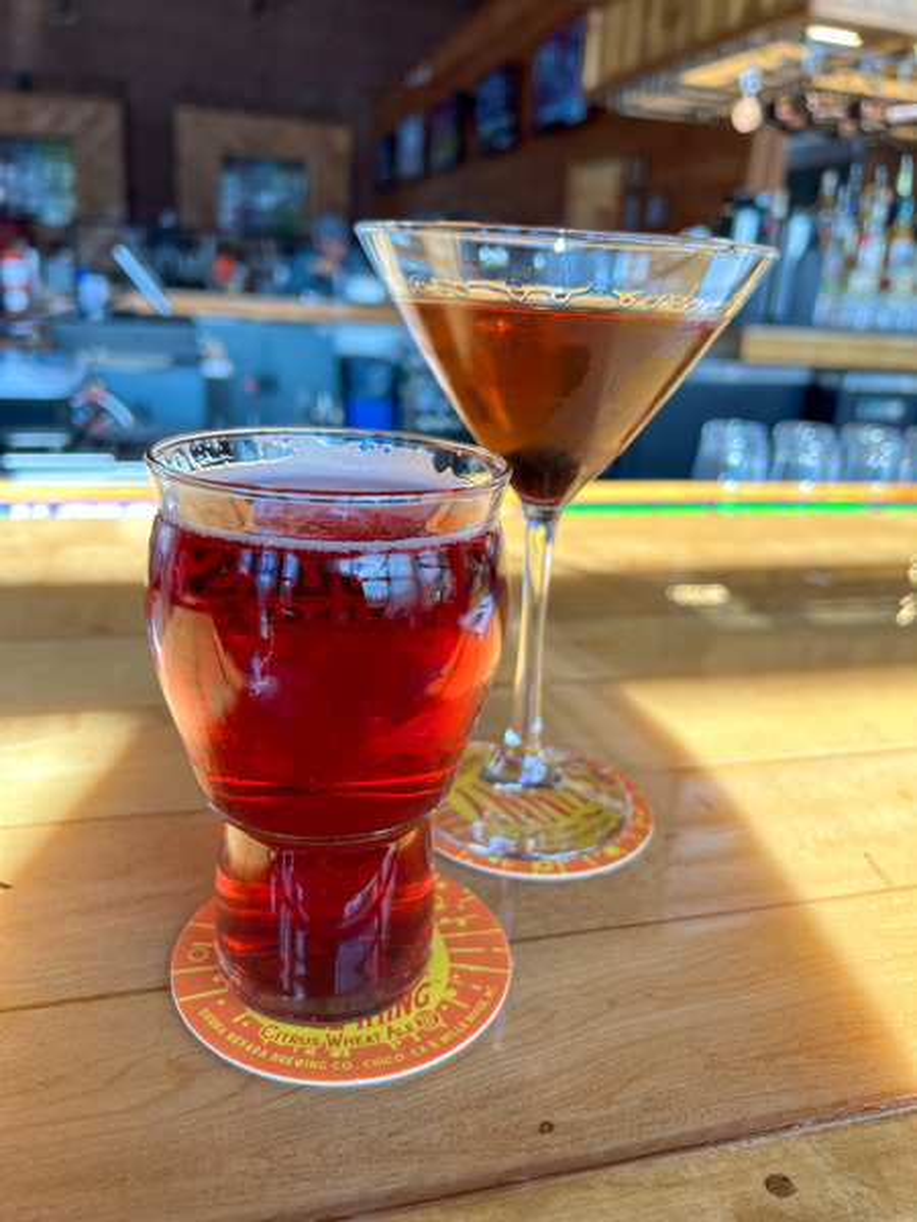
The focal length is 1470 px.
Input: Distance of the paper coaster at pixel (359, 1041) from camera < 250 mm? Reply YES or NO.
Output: NO
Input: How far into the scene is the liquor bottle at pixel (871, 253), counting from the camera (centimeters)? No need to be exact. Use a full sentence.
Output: The liquor bottle at pixel (871, 253) lies at roughly 291 cm from the camera.
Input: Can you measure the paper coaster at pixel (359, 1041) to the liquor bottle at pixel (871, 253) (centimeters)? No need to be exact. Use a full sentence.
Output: The segment joining the paper coaster at pixel (359, 1041) and the liquor bottle at pixel (871, 253) has a length of 276 cm.
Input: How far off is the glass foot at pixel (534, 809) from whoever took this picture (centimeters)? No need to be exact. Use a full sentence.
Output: The depth of the glass foot at pixel (534, 809) is 54 cm.
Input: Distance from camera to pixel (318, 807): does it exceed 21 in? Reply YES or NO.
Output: NO
